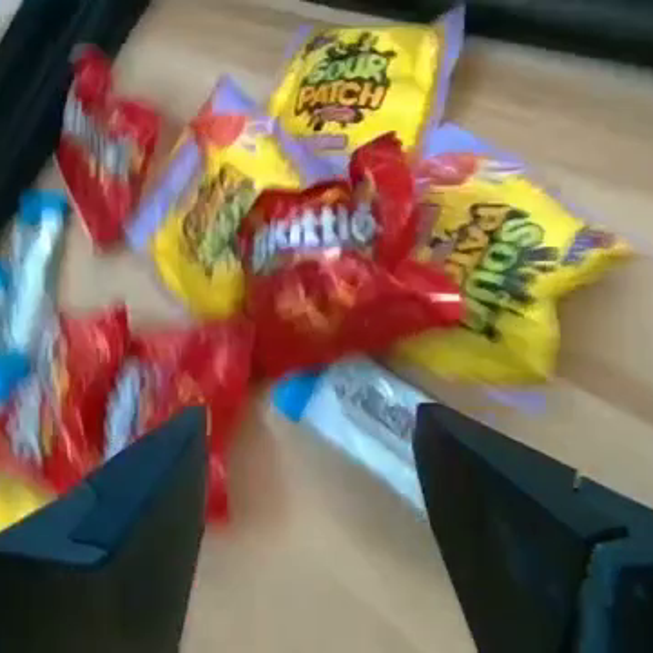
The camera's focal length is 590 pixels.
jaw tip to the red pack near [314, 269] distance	9.5 centimeters
